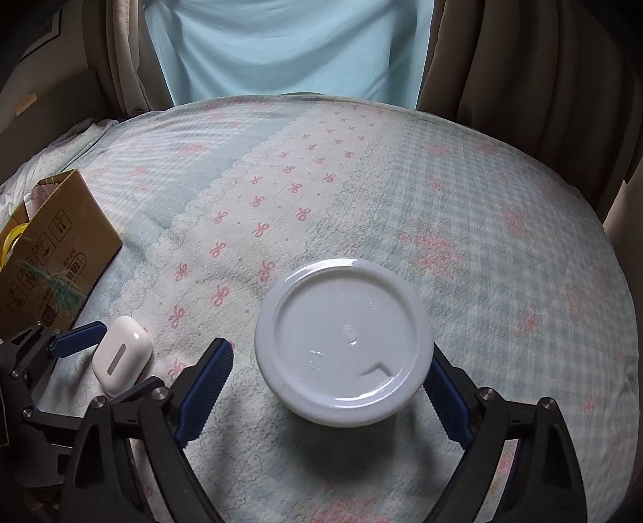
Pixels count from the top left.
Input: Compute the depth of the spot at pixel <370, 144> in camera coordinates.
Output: That's 28.1 centimeters.
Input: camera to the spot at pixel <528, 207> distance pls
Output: Around 20.9 centimeters.
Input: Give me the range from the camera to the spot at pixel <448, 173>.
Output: Roughly 24.1 centimeters from the viewpoint.
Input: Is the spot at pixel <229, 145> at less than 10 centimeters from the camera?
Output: no
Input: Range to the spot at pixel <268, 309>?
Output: 9.2 centimeters from the camera.
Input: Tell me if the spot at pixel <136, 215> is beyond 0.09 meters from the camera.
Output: yes
